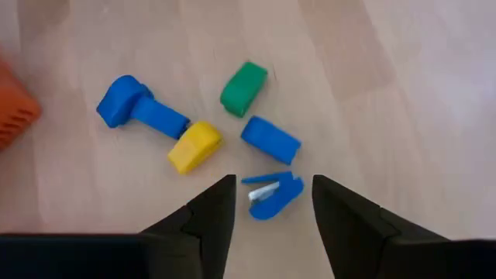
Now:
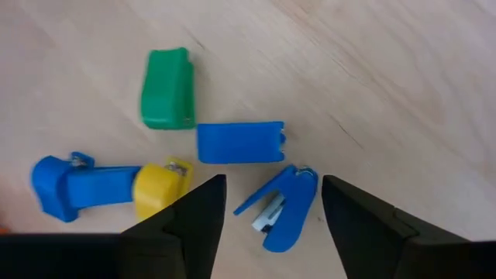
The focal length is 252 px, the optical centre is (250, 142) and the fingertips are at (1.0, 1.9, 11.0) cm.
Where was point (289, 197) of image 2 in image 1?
[282, 188]
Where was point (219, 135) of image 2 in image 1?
[262, 128]
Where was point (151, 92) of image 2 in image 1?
[235, 83]
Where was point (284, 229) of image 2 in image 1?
[270, 204]
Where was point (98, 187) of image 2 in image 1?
[158, 114]
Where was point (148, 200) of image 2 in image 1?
[191, 143]
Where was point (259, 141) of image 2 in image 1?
[283, 145]
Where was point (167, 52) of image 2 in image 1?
[255, 67]
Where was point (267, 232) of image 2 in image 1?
[256, 203]
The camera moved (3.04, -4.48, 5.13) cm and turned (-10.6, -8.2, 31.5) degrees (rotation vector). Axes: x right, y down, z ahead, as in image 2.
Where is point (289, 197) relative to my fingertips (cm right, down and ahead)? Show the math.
Same point in image 1: (282, 188)
Lens distortion: small
Without the rotation = (282, 188) rotated by (10.6, 8.2, -31.5) degrees = (325, 110)
Disparity in y = 110 - 197 = -87 px
Pixels from centre = 110 - 142 = -32 px
Depth = (focal length × move down - pixels from centre × move ahead) / disparity = (252 × (-4.48) - (-32) × 5.13) / (-87) = (-1128.96 - (-164.16)) / (-87) = -964.8 / (-87) = 11.1 cm
Right of the camera = (x - centre x) × depth / focal length = (289 - 250) × 11.1 / 252 = 1.7 cm
Down from the camera = (y - centre y) × depth / focal length = (197 - 142) × 11.1 / 252 = 2.4 cm
Offset = (right, down, depth) - fingertips = (1.7, 2.4, 11.1) - (1.0, 1.9, 11.0) = (0.7, 0.5, 0.1) cm
Between the fingers? yes
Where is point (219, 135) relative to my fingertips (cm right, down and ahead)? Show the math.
Same point in image 1: (262, 128)
Lens distortion: small
Without the rotation = (262, 128) rotated by (10.6, 8.2, -31.5) degrees = (275, 68)
Disparity in y = 68 - 135 = -67 px
Pixels from centre = 68 - 142 = -74 px
Depth = (focal length × move down - pixels from centre × move ahead) / disparity = (252 × (-4.48) - (-74) × 5.13) / (-67) = (-1128.96 - (-379.62)) / (-67) = -749.34 / (-67) = 11.2 cm
Right of the camera = (x - centre x) × depth / focal length = (219 - 250) × 11.2 / 252 = -1.4 cm
Down from the camera = (y - centre y) × depth / focal length = (135 - 142) × 11.2 / 252 = -0.3 cm
Offset = (right, down, depth) - fingertips = (-1.4, -0.3, 11.2) - (1.0, 1.9, 11.0) = (-2.4, -2.2, 0.2) cm
Between the fingers? no
